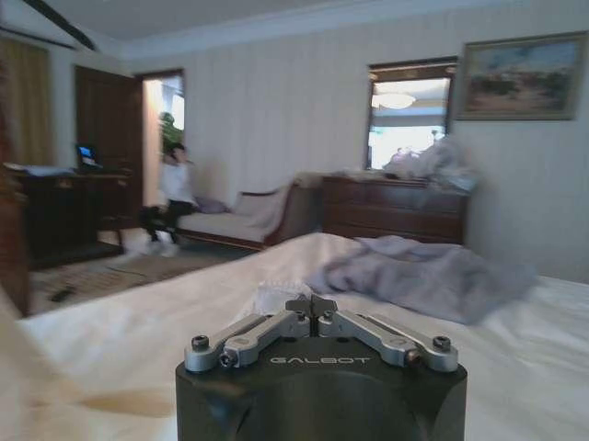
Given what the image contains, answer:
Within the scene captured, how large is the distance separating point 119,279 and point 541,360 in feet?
9.265

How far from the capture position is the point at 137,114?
4.833 m

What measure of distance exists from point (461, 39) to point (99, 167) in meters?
3.352

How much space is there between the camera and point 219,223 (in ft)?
11.397

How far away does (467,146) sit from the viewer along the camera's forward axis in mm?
2985

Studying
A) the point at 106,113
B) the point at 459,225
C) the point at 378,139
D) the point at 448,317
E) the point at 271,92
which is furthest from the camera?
the point at 106,113

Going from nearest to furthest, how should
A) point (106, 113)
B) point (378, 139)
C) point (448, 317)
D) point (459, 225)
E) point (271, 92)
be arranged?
point (448, 317) → point (459, 225) → point (378, 139) → point (271, 92) → point (106, 113)

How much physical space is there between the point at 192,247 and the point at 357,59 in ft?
8.517

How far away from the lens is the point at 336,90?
3.478 metres

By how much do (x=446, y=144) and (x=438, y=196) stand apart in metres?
0.401

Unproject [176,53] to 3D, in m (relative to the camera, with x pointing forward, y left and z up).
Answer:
(4.431, 1.405, 2.103)

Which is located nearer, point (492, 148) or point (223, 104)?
point (492, 148)

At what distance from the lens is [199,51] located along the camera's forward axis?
4249mm

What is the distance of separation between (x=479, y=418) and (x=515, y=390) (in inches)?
4.35

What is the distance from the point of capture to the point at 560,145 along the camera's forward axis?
2.682 meters

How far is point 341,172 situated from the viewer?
3205 mm

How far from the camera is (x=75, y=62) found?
13.849 feet

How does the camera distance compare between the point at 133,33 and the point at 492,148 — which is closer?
the point at 492,148

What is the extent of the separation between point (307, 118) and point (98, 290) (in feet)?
8.040

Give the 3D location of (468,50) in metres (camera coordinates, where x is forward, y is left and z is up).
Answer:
(2.901, -1.458, 1.404)

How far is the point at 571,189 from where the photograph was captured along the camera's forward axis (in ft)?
8.757

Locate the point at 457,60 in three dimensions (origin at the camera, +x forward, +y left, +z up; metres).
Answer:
(2.919, -1.376, 1.337)

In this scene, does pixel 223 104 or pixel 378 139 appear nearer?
pixel 378 139
